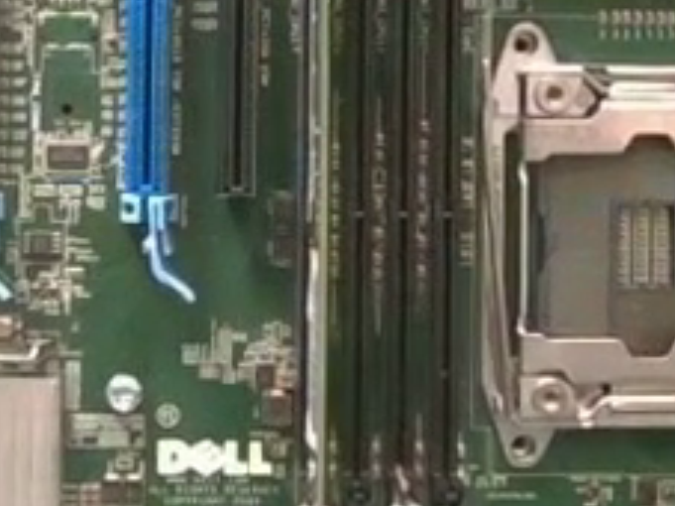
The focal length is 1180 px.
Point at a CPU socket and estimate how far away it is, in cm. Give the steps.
Pixel: (643, 242)
Opposite edges: (646, 66), (646, 427)
Apparent size = 427 - 66 = 361 px
True size ≈ 8.4 cm
Distance = focal length · true size / apparent size = 1180 · 8.4 / 361 = 27.5 cm
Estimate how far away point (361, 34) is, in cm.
27.5
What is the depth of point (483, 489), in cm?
27.5
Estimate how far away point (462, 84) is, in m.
0.276
